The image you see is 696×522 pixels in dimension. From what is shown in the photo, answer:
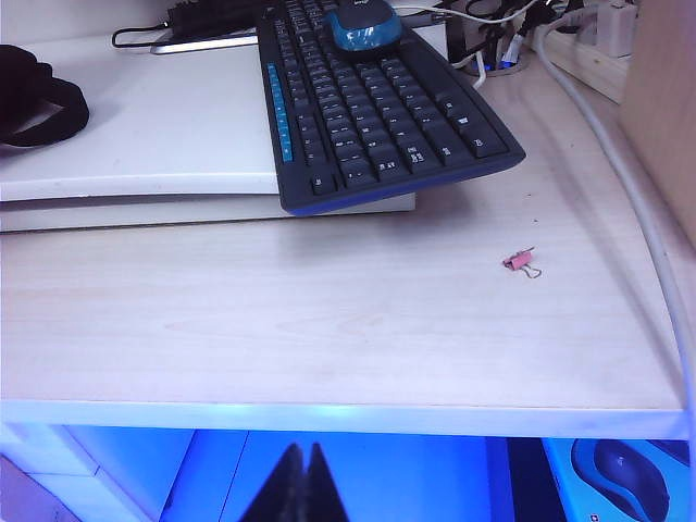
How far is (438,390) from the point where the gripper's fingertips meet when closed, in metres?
0.170

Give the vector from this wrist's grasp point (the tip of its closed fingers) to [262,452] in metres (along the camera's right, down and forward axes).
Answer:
(-0.184, 0.371, 0.951)

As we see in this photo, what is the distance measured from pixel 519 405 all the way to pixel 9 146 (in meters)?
0.477

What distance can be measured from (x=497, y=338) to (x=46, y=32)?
84.7cm

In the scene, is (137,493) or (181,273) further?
(137,493)

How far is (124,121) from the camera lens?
18.00 inches

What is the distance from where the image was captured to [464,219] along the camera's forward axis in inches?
14.27

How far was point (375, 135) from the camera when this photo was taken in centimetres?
31.3

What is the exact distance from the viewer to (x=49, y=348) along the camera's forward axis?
322 millimetres

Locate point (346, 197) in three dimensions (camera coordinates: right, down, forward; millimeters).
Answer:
(-4, -35, 278)

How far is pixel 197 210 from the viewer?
39.0 cm

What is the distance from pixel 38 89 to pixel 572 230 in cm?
49.3

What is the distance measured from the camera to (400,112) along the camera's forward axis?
0.331 m

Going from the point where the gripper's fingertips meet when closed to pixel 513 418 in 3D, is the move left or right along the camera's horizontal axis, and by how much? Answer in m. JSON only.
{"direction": "right", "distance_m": 0.087}

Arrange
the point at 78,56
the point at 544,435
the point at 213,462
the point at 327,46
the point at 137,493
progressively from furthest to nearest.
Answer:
1. the point at 213,462
2. the point at 137,493
3. the point at 78,56
4. the point at 327,46
5. the point at 544,435

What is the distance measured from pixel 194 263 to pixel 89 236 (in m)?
0.117

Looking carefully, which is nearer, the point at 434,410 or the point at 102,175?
the point at 434,410

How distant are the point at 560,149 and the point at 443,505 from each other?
732 mm

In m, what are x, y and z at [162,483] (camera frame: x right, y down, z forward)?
(-0.366, 0.428, 0.950)

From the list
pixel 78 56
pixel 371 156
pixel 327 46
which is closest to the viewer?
pixel 371 156

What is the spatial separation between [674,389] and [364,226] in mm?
218

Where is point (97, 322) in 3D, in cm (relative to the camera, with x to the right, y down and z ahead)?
(-17.3, 4.2, 33.5)

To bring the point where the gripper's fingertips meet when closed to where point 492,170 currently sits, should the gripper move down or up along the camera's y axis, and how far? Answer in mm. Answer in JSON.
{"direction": "up", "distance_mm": 89}

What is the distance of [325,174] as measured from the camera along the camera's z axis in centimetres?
28.9

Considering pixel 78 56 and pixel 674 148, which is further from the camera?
pixel 78 56

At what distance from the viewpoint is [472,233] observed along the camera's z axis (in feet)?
1.141

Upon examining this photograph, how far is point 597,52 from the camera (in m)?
0.475
